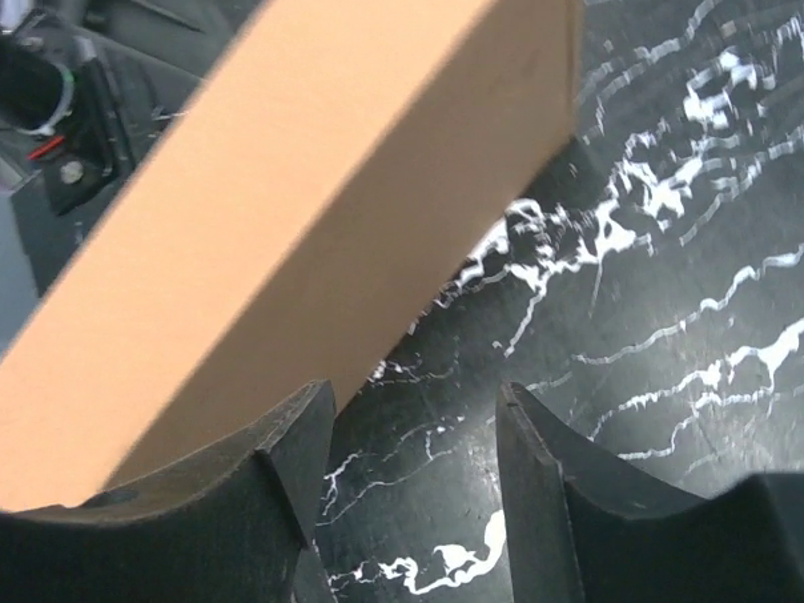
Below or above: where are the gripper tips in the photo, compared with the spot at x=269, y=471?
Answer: The gripper tips appear above the spot at x=269, y=471 in the photo.
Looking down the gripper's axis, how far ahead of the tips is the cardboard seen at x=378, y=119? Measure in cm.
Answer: The cardboard seen at x=378, y=119 is 7.0 cm ahead.
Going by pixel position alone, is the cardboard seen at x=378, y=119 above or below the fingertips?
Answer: In the shot, the cardboard seen at x=378, y=119 is above the fingertips.
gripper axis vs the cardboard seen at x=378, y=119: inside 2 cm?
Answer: no
